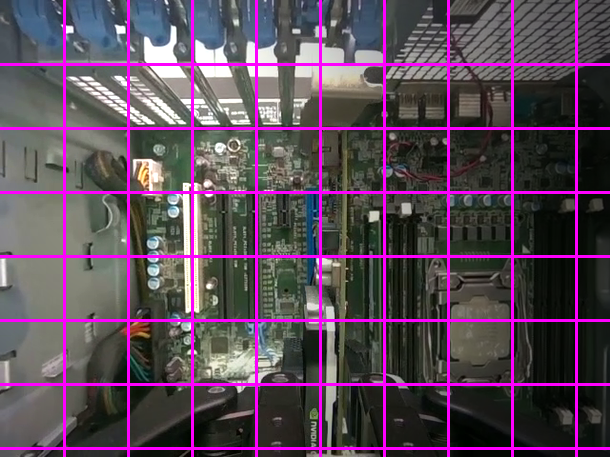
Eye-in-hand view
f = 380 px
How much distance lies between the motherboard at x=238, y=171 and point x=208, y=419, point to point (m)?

0.193 m

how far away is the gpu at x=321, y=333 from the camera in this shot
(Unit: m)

0.128 m

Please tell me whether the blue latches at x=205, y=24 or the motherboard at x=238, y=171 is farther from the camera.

The motherboard

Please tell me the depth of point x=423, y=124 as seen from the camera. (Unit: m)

0.261 m

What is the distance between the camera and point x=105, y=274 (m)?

0.217 m

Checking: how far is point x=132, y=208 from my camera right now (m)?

0.244 m

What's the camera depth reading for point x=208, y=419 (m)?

0.090 m

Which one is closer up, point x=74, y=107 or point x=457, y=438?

Point x=457, y=438

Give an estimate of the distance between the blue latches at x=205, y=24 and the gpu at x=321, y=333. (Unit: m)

0.119 m

